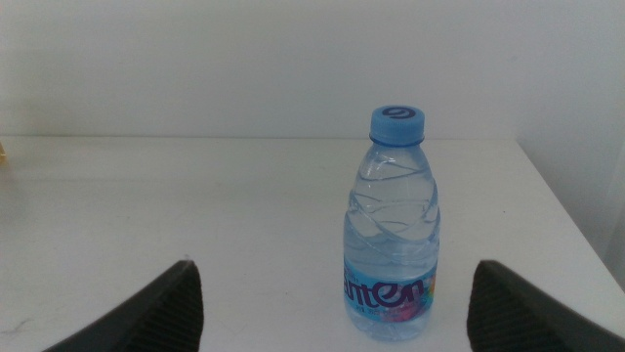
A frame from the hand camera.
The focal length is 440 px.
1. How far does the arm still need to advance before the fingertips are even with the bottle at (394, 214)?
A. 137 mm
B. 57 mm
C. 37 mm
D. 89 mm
A
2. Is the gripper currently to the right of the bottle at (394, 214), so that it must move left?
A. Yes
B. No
B
